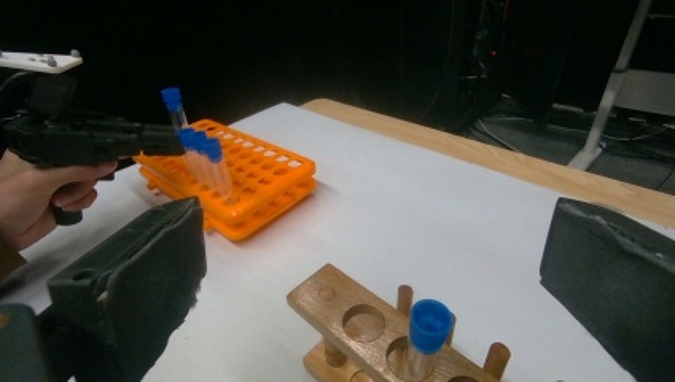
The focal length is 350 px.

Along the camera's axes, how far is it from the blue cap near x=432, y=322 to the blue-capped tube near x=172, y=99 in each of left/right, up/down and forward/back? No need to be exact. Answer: Left by 197 mm, then up by 141 mm, then forward by 194 mm.
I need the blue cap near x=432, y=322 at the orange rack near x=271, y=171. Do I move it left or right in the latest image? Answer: Left.
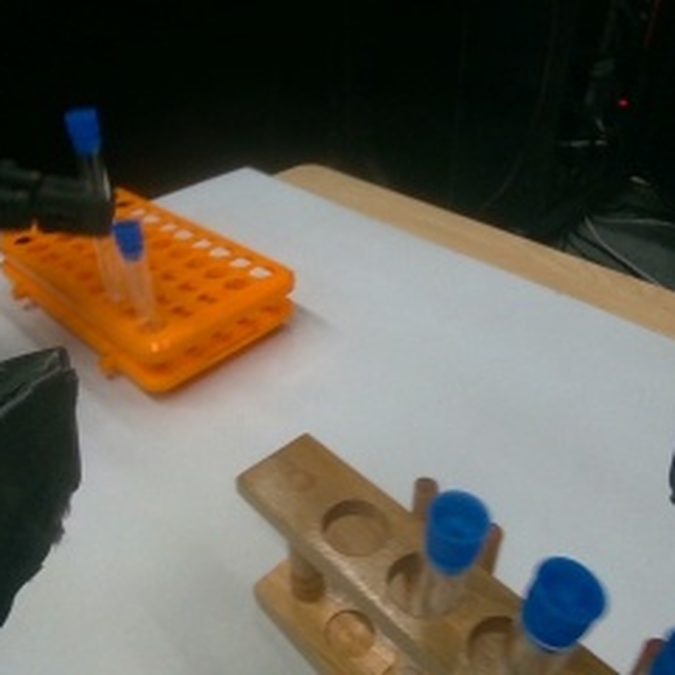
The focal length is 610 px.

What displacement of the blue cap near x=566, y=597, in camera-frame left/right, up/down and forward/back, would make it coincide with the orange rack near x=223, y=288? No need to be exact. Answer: Left by 117 mm, then up by 93 mm, then forward by 265 mm.
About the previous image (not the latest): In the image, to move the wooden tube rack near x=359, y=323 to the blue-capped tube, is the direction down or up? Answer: Up.
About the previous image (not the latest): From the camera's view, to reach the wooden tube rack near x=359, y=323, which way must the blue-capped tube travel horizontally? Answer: Right.
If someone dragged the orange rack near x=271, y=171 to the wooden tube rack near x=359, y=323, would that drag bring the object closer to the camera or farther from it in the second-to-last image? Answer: Closer.
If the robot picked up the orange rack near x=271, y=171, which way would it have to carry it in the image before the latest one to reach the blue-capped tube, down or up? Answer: Up.
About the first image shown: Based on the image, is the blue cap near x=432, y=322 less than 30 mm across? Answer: Yep.
